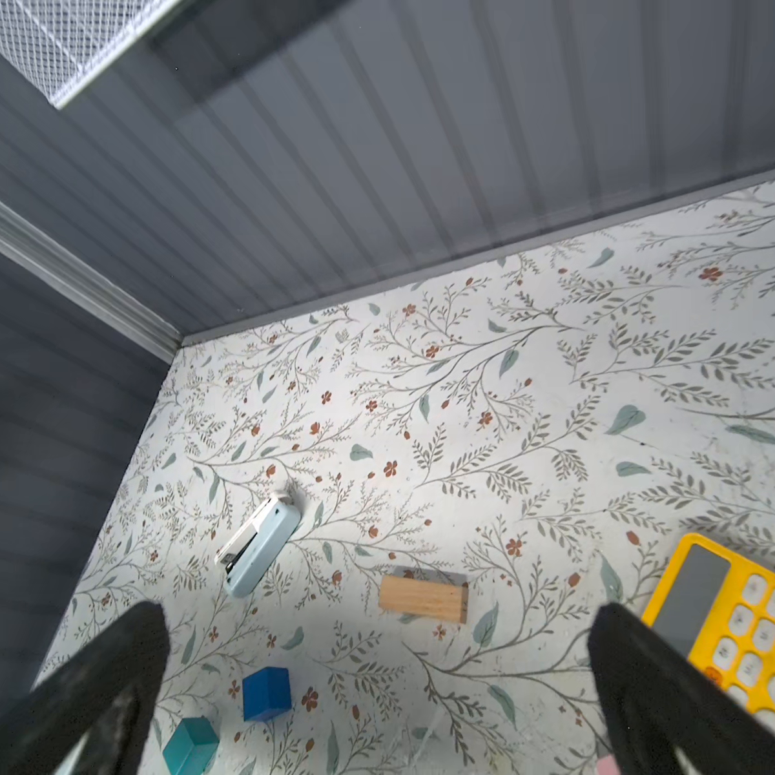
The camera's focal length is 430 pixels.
Is the dark-blue cube at (265, 687) inside a full-height crop that spans from the image's left edge to the gripper?
=> yes
If a tool sits on the right side of the dark-blue cube at (265, 687) in the camera's view and pushes it sideways, will the dark-blue cube at (265, 687) move away from the gripper?
=> yes
